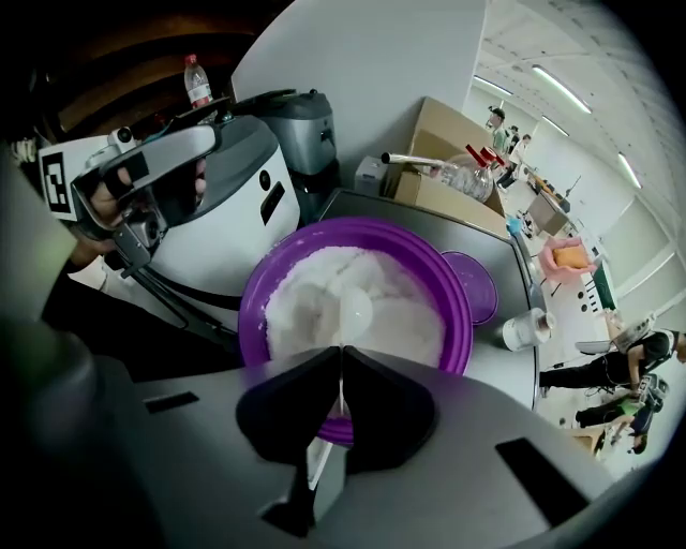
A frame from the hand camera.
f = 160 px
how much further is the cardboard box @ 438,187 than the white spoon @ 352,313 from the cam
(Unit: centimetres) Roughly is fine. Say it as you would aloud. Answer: thirty-eight centimetres
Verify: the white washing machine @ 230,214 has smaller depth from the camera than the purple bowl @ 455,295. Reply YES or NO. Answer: NO
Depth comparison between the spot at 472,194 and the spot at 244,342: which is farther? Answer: the spot at 472,194
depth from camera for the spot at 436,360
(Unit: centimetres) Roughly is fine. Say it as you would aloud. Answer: eleven centimetres
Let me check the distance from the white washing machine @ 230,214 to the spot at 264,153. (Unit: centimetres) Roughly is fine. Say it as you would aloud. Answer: nineteen centimetres
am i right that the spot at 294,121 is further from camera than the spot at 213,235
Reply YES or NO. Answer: YES
